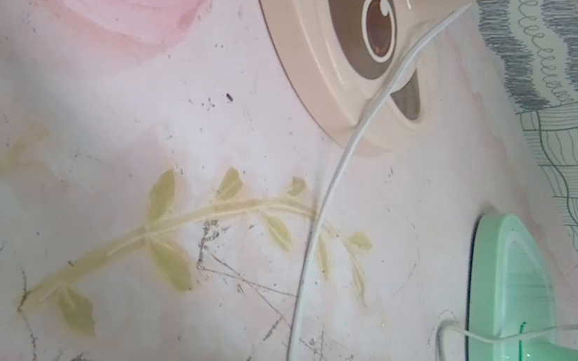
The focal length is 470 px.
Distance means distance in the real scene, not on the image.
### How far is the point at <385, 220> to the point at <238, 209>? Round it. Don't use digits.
sixteen centimetres

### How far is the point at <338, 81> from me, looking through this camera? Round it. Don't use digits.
twenty-nine centimetres

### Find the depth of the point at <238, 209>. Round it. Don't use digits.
twenty-four centimetres

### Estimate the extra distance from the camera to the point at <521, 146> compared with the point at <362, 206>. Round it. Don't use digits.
thirty-five centimetres

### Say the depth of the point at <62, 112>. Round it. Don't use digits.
sixteen centimetres

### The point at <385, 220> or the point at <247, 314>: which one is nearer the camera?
the point at <247, 314>

